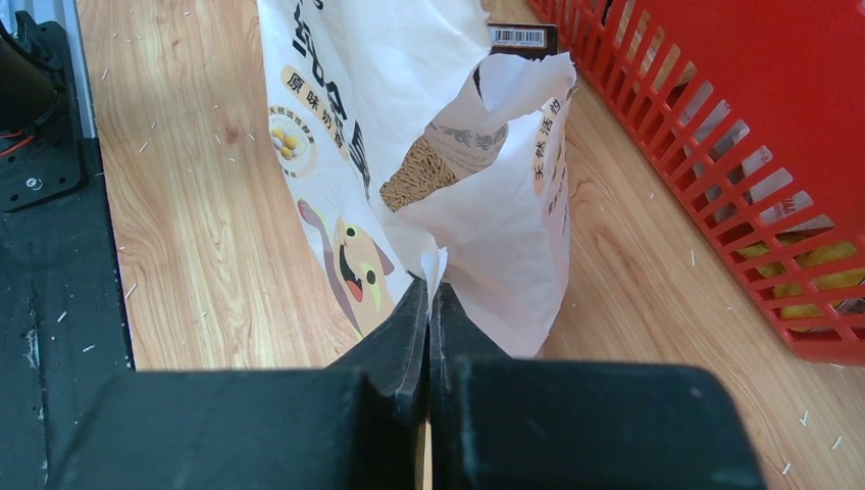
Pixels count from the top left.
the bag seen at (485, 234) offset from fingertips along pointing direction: 0.7 centimeters.
